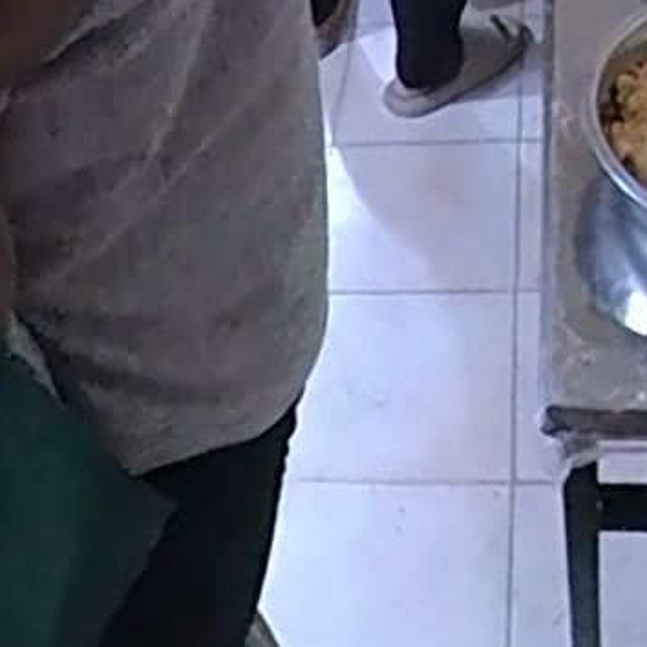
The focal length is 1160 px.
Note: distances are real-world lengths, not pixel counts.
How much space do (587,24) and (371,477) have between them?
74.9 centimetres

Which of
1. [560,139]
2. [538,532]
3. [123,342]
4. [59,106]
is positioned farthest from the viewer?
[538,532]

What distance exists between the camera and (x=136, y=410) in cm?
31.3

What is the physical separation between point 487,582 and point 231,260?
1.149 metres

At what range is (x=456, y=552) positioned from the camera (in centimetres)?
140.6

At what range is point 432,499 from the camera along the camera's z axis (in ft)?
4.749

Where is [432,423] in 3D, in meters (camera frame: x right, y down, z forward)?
(0.140, 0.127, 1.502)

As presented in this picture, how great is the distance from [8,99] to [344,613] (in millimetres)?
1239

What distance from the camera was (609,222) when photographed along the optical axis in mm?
818

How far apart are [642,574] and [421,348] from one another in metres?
0.432

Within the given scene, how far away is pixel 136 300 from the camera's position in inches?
11.24

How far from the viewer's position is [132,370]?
11.89 inches

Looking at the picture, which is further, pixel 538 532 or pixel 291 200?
pixel 538 532

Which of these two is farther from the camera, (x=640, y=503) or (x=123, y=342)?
(x=640, y=503)

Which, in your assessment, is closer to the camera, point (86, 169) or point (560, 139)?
point (86, 169)

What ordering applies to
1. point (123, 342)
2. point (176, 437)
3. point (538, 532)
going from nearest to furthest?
1. point (123, 342)
2. point (176, 437)
3. point (538, 532)

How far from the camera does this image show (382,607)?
1390 millimetres

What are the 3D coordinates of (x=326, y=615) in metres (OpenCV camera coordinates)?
(0.006, 0.334, 1.388)

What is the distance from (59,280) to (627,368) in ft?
1.632

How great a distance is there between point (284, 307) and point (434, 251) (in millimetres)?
1439

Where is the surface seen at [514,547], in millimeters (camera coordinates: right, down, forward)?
(227, 264, 1390)

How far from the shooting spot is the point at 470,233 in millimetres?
1733

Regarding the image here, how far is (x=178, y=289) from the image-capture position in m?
0.291
